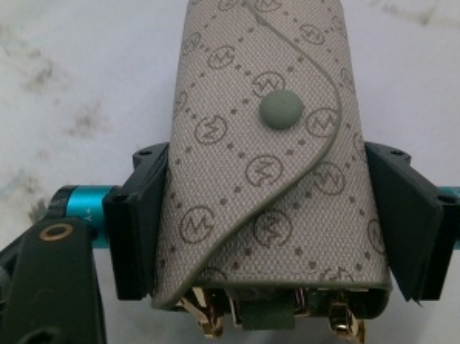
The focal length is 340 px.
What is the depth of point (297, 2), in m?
0.098
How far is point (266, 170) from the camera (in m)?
0.076
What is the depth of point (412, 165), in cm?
13.3
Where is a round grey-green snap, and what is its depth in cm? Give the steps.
Location: (281, 105)
Edge pixels: (260, 109), (303, 109)
Span in pixels = 303 − 260 = 43 px
True span ≈ 1.0 cm
Depth = focal length × true span / span in pixels = 340 × 1.0 / 43 = 7.9 cm
